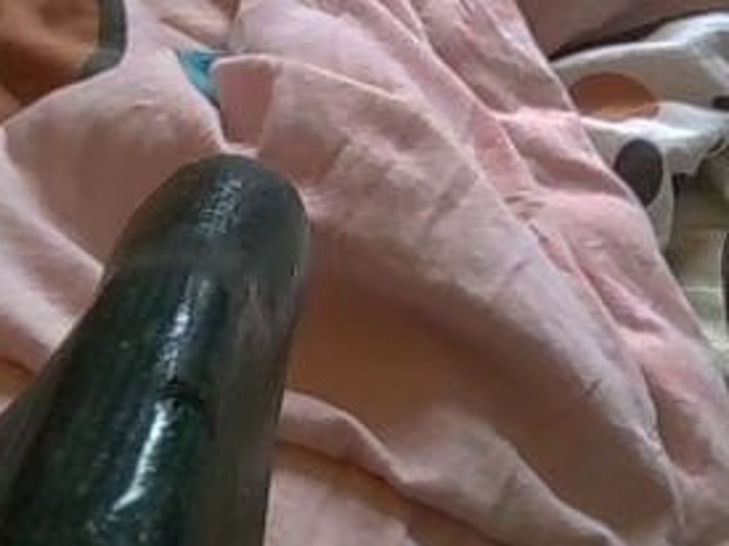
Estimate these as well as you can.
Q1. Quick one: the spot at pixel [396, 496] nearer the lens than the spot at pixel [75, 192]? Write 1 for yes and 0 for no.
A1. 1

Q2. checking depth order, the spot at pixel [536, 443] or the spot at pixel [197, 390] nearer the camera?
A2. spot at pixel [197, 390]

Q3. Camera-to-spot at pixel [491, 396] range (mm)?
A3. 253

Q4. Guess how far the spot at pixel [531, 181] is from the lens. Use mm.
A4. 314

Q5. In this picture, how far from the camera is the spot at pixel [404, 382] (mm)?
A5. 253

